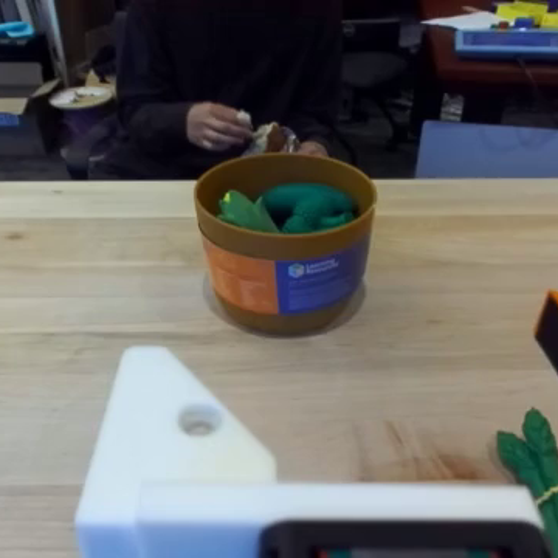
depth to the bucket near [285, 278]: 396 mm
width of the bucket near [285, 278]: 120 mm
